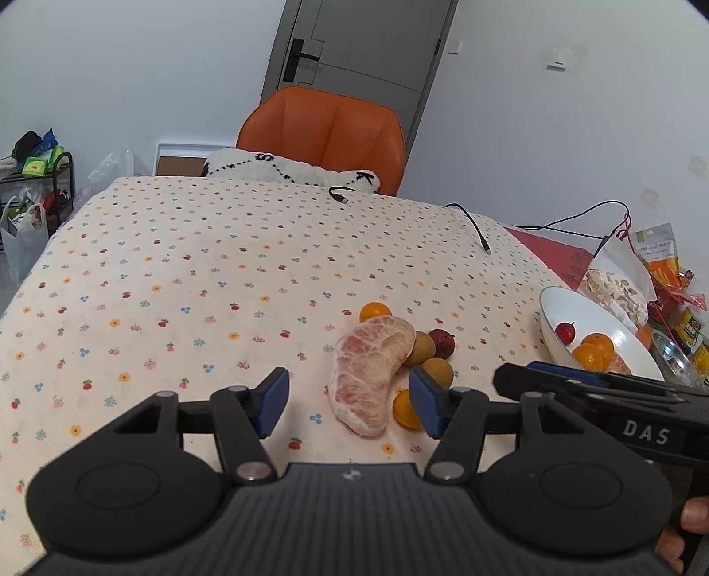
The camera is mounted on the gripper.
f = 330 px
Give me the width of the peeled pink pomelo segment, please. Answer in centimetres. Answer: 3.8 centimeters
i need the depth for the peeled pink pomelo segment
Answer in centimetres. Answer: 19.7 centimeters
